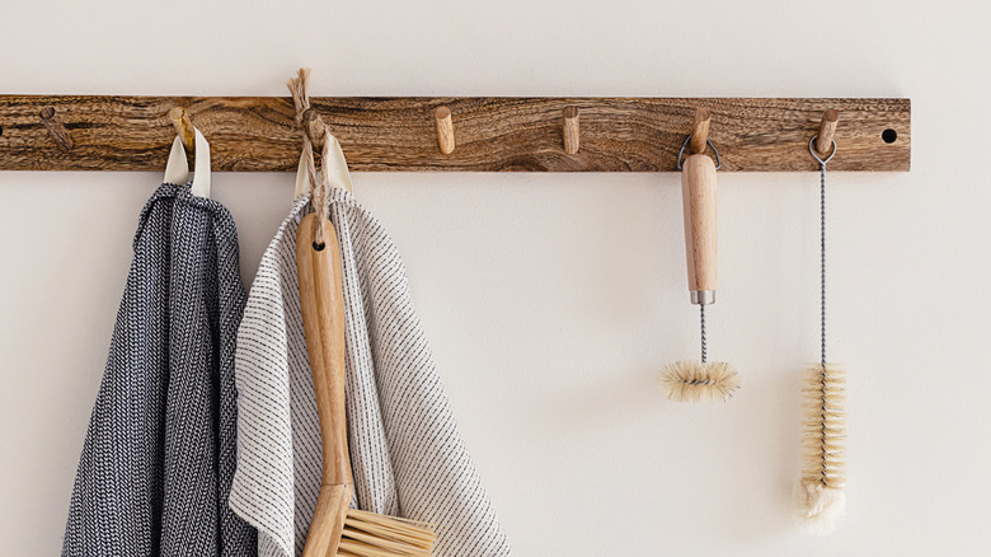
Input: I'm wondering how far the white leather hanging loop at <183, 165> is from the round brush with wooden handle at <699, 271>. Roughly is fine.
Output: 41 centimeters
Input: What would a ruler say the white leather hanging loop at <183, 165> is, lengthwise? Roughly is fine.
Output: 5 centimeters
Input: Can you estimate how wide the white leather hanging loop at <183, 165> actually is? Roughly is fine.
Output: 3 centimeters
